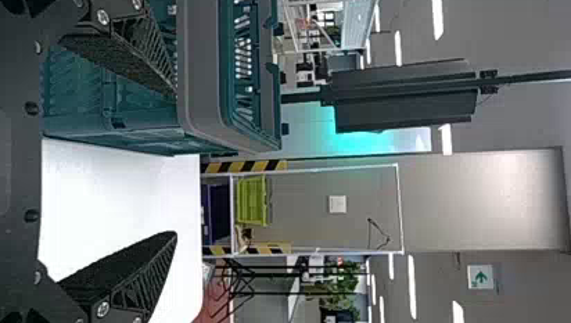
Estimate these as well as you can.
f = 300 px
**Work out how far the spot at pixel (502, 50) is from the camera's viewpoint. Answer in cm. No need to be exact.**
269 centimeters

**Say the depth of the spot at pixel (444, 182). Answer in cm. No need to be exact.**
214 centimeters

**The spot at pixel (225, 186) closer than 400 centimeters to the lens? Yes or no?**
Yes

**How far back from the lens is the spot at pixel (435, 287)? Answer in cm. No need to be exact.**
405 centimeters

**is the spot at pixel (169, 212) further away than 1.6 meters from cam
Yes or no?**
No

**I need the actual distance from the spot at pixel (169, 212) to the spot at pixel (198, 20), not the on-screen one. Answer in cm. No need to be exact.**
44 centimeters

